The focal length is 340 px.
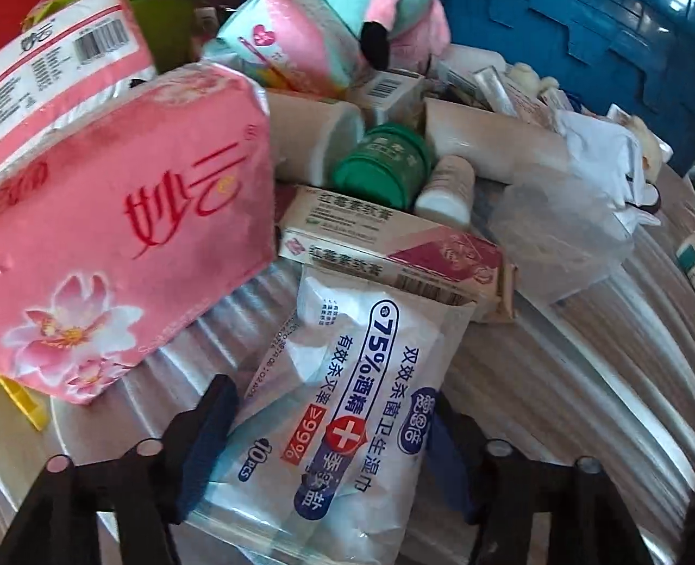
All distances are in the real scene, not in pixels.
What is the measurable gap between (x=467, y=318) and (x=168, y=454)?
4.25 inches

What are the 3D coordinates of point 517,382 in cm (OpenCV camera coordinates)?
(7.2, 4.0, 12.2)

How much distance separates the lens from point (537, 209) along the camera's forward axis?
185 mm

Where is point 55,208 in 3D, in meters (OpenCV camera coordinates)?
(-0.075, -0.021, 0.061)

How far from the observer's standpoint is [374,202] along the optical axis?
0.152m

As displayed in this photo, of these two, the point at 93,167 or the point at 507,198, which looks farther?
the point at 507,198

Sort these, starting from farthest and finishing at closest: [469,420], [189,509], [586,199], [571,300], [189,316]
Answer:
1. [586,199]
2. [571,300]
3. [189,316]
4. [469,420]
5. [189,509]

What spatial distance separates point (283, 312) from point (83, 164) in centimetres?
9.4

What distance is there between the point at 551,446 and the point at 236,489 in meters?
0.120

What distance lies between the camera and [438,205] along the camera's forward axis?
0.484 feet

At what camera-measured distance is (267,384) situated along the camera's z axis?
10.7 cm

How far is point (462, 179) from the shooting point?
161mm

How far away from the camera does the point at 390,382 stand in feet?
0.343

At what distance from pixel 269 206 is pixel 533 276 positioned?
0.427 ft

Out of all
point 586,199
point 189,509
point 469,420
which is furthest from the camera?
point 586,199

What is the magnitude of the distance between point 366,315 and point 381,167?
0.069 meters

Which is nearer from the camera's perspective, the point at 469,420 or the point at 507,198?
the point at 469,420

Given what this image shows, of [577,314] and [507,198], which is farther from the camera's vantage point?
[507,198]

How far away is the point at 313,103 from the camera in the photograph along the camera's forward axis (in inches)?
5.72

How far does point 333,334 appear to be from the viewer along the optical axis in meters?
0.115

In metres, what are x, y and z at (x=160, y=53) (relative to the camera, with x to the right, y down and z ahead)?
(-0.135, -0.175, 0.178)

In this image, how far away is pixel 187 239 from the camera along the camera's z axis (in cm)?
10.1
